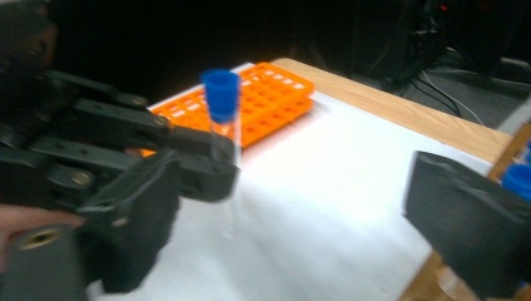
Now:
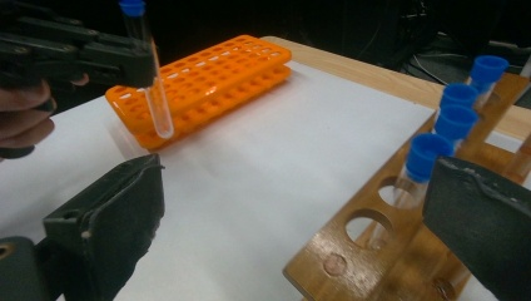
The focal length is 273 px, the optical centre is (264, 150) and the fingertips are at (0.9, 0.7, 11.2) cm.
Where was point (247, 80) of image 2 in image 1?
[270, 114]
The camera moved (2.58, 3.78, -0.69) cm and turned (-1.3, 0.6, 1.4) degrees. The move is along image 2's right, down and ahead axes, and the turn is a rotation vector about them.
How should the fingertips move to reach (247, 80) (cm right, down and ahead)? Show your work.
Match in image 1: (270, 114)
Lens distortion: small
Corrected for the turn = (270, 114) rotated by (1.3, -0.6, -1.4) degrees = (266, 108)
Shift in y = 108 - 80 = 28 px
Pixels from centre = 108 - 150 = -42 px
Depth = (focal length * move down - pixels from centre * move ahead) / shift = (273 * 3.78 - (-42) * (-0.69)) / 28 = (1031.94 - 28.98) / 28 = 1002.96 / 28 = 35.8 cm
Right of the camera = (x - centre x) * depth / focal length = (247 - 264) * 35.8 / 273 = -2.2 cm
Down from the camera = (y - centre y) * depth / focal length = (80 - 150) * 35.8 / 273 = -9.2 cm
From the fingertips = (right, down, depth) - fingertips = (-2.2, -9.2, 35.8) - (0.9, 0.7, 11.2) = (-3.1, -9.9, 24.6) cm
If I closed now, would that point be between the fingertips? no
